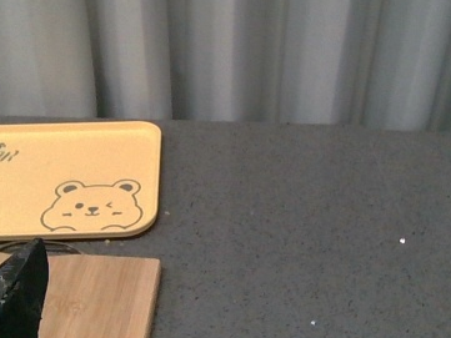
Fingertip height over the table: 268 mm
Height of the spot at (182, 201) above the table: 0 mm
